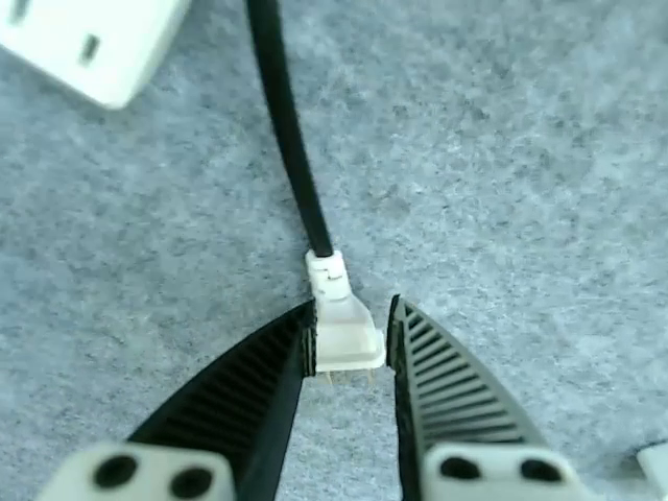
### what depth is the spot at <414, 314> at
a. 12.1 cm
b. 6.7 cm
a

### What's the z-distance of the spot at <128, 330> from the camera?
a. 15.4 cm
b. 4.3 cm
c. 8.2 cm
a

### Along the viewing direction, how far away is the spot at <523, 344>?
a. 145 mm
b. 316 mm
a

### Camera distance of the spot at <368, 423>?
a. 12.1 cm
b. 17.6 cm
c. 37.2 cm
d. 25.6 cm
b

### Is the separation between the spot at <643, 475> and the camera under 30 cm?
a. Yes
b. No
a

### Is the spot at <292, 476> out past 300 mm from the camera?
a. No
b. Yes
a

